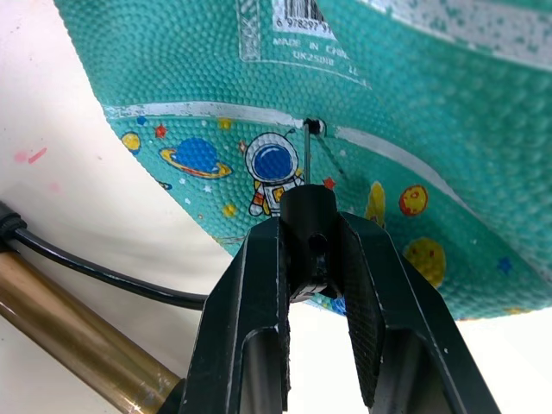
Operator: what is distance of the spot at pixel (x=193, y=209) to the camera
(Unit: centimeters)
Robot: 12.8 cm
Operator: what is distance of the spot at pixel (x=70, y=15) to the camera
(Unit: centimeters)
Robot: 10.0 cm
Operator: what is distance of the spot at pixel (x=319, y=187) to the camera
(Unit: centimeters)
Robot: 9.9 cm
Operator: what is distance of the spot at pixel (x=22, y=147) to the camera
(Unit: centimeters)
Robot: 21.1 cm
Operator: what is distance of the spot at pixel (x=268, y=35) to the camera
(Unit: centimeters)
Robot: 10.2 cm
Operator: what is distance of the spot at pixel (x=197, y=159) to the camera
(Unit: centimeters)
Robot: 11.9 cm
